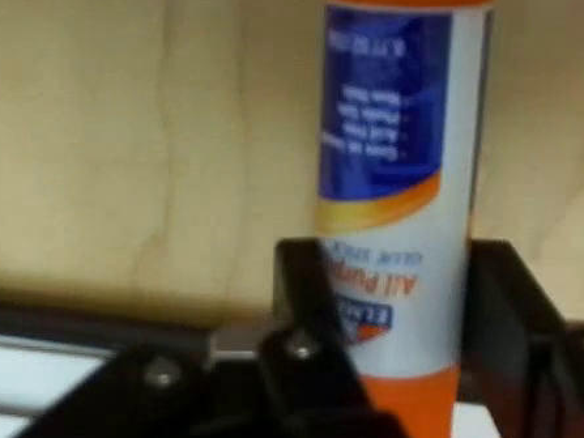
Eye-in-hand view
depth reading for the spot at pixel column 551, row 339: 5.4 inches.
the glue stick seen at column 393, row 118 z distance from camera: 5.9 inches.
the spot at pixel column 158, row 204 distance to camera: 8.6 inches.
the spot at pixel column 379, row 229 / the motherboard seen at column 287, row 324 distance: Can't see any motherboard.
